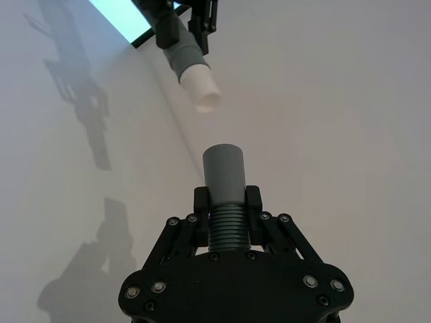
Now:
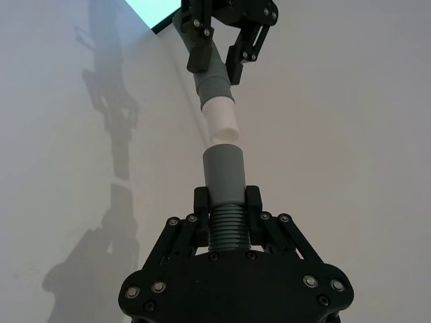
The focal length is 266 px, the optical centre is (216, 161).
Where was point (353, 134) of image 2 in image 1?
[338, 136]
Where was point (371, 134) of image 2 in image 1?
[354, 134]
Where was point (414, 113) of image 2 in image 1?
[392, 112]
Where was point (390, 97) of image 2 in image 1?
[368, 98]
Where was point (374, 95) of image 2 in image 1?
[354, 97]
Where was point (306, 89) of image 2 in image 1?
[288, 94]
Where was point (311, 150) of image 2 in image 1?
[298, 153]
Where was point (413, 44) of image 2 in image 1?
[383, 48]
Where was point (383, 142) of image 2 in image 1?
[367, 141]
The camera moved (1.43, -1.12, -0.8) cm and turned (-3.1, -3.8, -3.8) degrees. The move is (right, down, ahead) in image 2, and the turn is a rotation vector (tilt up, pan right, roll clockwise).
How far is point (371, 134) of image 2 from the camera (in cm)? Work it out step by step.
Match in image 1: (354, 134)
Lens distortion: small
Without the rotation = (354, 134) rotated by (3.1, 3.8, 3.8) degrees = (380, 128)
Disparity in x = 380 − 371 = 9 px, too small to triangulate
Estimated depth ≈ 55.6 cm
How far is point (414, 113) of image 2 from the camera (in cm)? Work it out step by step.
Match in image 1: (392, 112)
Lens distortion: small
Without the rotation = (392, 112) rotated by (3.1, 3.8, 3.8) degrees = (424, 107)
Disparity in x = 424 − 414 = 10 px
Pixels from centre = 424 − 216 = 208 px
Depth = (focal length × move right − pixels from centre × move ahead) ÷ disparity = (266 × 1.43 − 208 × (-0.8)) ÷ 10 = (380.38 − (-166.4)) ÷ 10 = 546.78 ÷ 10 = 54.7 cm
